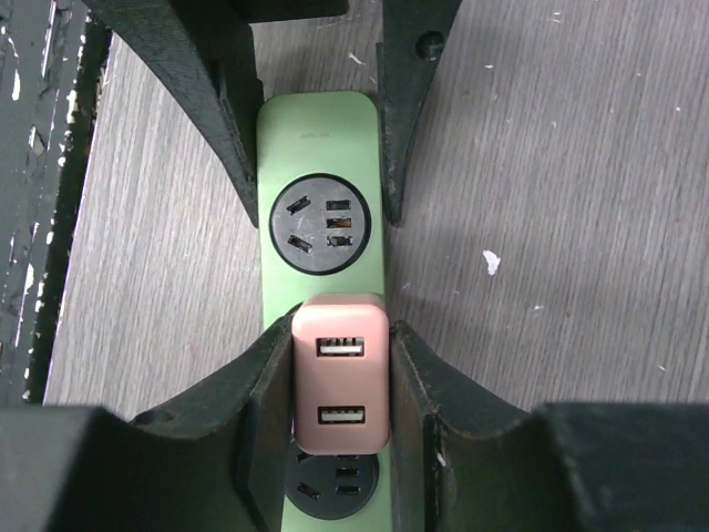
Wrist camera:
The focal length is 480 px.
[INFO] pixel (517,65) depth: 20.3 cm
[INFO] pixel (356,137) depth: 17.3 cm
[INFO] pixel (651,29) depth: 19.7 cm
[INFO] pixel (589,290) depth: 20.0 cm
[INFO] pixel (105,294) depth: 22.2 cm
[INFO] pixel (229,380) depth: 9.3 cm
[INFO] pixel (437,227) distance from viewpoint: 20.7 cm
